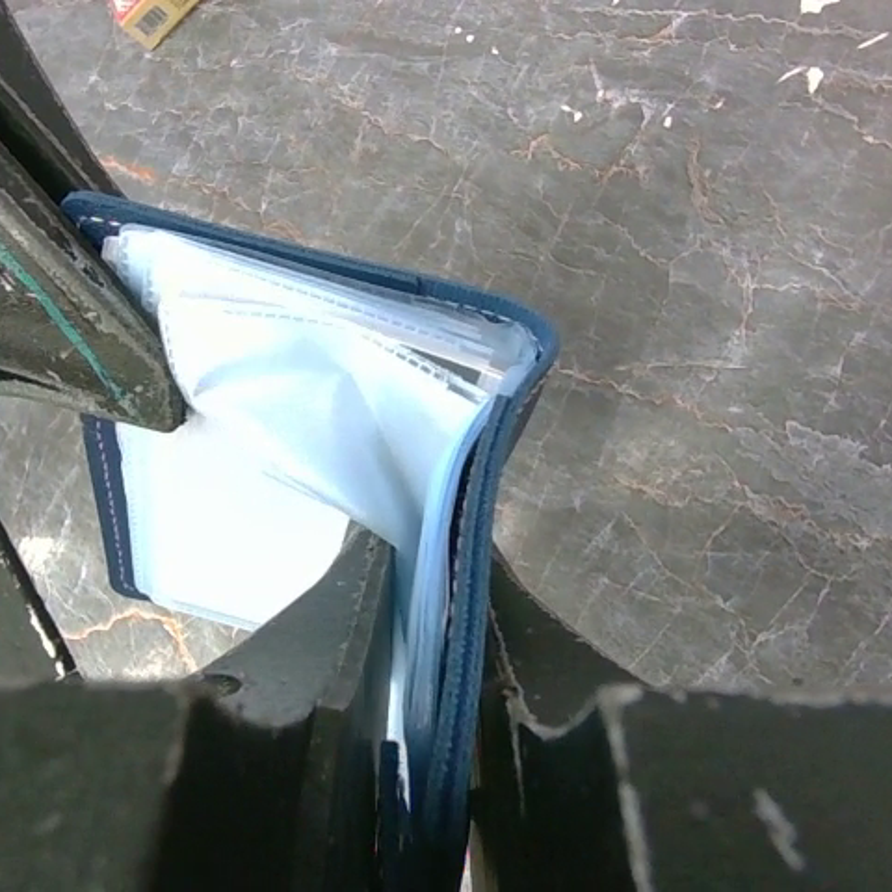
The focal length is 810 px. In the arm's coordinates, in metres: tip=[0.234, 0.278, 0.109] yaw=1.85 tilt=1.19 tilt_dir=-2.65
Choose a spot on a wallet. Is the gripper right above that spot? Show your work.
Wallet: pixel (352, 422)
Going straight down, the gripper lands at: (424, 538)
Gap right in the picture ≈ 0.007 m (measured parallel to the ground, though from here the point appears left of the landing spot)
Gap up in the picture ≈ 0.013 m
Picture right, in the arm's axes = (cos(yaw), sin(yaw)) = (cos(1.85), sin(1.85)) = (-0.276, 0.961)
Picture up, in the arm's axes = (-sin(yaw), cos(yaw)) = (-0.961, -0.276)
Move = gap right · picture right + gap up · picture up = 0.007 · (-0.276, 0.961) + 0.013 · (-0.961, -0.276) = (-0.014, 0.003) m
Goal = tip + move = (0.234, 0.278) + (-0.014, 0.003) = (0.220, 0.281) m
Distance to move = √((-0.014)² + 0.003²) = 0.014 m
Lined up (within 0.02 m)? 0.014 < 0.02, so yes
